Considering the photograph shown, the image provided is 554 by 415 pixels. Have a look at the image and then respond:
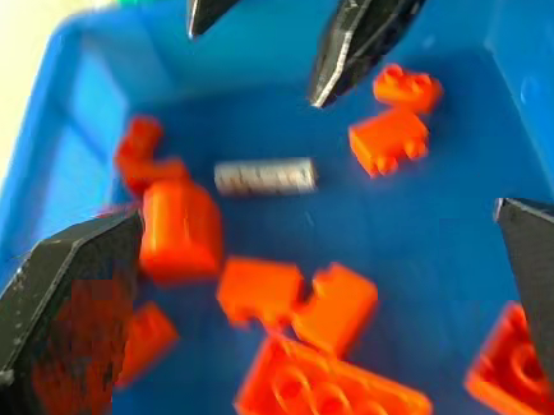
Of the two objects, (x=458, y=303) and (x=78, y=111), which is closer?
(x=458, y=303)

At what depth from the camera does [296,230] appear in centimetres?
22.3

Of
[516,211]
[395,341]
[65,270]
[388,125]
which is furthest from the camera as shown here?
[388,125]

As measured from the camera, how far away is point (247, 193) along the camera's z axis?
0.776ft

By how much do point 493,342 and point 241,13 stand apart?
17.7 cm

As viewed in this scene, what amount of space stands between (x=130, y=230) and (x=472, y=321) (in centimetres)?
14.3

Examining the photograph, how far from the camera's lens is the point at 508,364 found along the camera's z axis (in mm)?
162

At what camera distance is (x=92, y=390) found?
74 millimetres

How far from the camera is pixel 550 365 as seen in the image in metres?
0.08

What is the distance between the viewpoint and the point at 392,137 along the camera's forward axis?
8.75 inches

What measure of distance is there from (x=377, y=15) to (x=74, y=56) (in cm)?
15.4

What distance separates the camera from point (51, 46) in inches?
9.31

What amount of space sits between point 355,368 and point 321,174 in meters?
0.09

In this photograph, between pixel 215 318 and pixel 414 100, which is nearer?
pixel 215 318

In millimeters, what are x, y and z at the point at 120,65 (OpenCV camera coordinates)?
(-81, -74, 260)

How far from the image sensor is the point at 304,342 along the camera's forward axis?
191 millimetres

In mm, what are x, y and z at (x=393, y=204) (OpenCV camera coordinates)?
(51, -1, 220)

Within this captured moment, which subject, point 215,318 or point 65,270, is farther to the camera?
point 215,318

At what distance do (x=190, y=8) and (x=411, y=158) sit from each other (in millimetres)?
116

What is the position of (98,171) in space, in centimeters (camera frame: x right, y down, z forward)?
(-8.8, -1.8, 25.0)

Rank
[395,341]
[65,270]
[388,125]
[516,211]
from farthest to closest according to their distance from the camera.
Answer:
[388,125], [395,341], [516,211], [65,270]

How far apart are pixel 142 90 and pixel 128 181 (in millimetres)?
57

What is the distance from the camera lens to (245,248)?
0.22m
